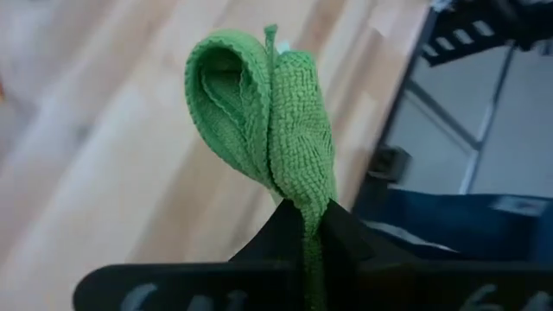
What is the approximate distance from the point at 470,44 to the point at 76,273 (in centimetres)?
82.3

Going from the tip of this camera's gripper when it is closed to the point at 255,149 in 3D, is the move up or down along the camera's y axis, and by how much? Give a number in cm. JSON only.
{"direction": "up", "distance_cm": 2.2}

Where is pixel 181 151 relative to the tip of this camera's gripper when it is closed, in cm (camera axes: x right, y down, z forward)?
(-11.8, -2.6, 19.8)

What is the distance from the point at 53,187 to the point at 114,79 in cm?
11.8

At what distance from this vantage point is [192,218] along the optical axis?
31.1cm

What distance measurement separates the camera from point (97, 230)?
0.272m

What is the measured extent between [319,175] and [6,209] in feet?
0.968

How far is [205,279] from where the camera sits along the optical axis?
0.035 m

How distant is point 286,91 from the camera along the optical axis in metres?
0.096

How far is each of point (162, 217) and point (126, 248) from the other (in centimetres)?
4.5

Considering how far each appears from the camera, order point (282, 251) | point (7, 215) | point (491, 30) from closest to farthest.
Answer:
point (282, 251) < point (7, 215) < point (491, 30)

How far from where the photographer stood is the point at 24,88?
249 millimetres

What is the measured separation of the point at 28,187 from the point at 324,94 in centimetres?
34.3

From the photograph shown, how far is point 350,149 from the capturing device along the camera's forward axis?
410 mm

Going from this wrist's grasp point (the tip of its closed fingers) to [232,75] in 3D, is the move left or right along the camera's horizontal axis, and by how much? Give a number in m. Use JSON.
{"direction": "left", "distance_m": 0.028}

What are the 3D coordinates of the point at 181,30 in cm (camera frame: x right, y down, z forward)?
(-10.9, -14.2, 30.9)

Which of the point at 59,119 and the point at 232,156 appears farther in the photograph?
the point at 59,119

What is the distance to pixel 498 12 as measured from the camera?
56.0cm

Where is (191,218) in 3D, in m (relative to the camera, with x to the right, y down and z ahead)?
(-0.097, 0.067, 0.311)

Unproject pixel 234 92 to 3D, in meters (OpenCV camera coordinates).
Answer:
(-0.017, -0.025, 0.105)

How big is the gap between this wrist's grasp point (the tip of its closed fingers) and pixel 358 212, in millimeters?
328

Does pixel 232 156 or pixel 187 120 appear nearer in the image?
pixel 232 156

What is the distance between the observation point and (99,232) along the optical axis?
10.73 inches

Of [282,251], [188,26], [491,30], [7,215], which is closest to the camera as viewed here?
[282,251]

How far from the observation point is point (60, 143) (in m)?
0.260

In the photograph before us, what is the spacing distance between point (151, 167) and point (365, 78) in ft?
1.064

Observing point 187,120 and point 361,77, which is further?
point 361,77
